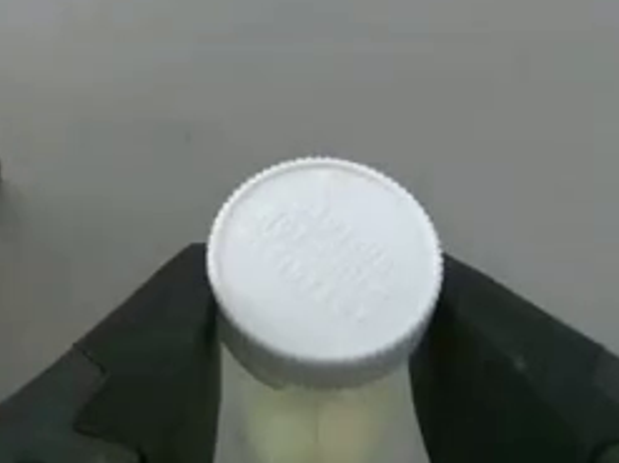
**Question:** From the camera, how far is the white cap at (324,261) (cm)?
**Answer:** 9.4 cm.

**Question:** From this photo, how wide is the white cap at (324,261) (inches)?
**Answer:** 1.0 in.

